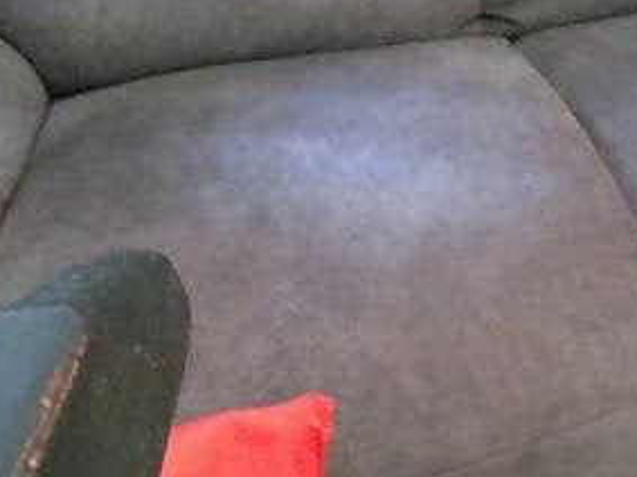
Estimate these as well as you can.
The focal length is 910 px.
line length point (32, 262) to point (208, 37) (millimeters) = 338
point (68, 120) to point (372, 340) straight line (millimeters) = 429
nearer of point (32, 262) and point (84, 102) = point (32, 262)
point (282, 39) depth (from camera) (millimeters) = 913
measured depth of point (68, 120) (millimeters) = 858
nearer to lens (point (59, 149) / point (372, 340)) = point (372, 340)
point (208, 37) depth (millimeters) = 902
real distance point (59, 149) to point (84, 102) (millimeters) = 100
